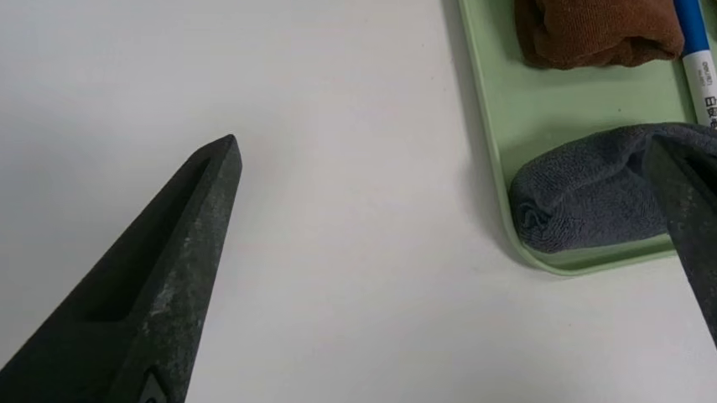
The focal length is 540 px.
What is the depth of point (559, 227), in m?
0.249
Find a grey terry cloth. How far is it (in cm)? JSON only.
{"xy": [583, 201], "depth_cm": 25.0}
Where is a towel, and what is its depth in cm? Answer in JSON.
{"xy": [594, 11], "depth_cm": 26.7}
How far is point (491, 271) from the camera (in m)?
0.290
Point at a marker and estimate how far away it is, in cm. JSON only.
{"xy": [705, 91], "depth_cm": 31.6}
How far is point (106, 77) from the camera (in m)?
0.271
